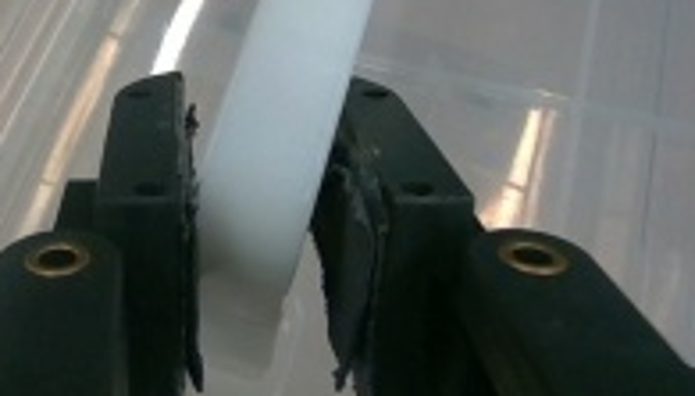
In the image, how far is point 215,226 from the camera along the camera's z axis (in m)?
0.093

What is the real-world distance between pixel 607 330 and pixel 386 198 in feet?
0.081

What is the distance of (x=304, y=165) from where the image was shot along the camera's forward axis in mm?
96

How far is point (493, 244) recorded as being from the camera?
3.25 inches

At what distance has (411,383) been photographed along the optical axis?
9.0 cm

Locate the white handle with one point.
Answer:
(326, 5)

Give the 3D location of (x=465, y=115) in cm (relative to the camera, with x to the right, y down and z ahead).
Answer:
(4.9, -3.6, 35.3)

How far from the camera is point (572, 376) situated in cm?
6.6

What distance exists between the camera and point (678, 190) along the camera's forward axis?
0.356 meters

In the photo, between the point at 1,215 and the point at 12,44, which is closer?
the point at 1,215

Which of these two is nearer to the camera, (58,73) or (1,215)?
(1,215)

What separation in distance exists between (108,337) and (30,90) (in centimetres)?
29.9

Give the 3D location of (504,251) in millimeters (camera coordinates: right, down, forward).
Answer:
(15, 5, 82)

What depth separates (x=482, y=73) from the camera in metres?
0.362

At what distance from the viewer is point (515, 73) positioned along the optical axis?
365 millimetres

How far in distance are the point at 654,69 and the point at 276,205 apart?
1.063ft

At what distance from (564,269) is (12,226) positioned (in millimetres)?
275
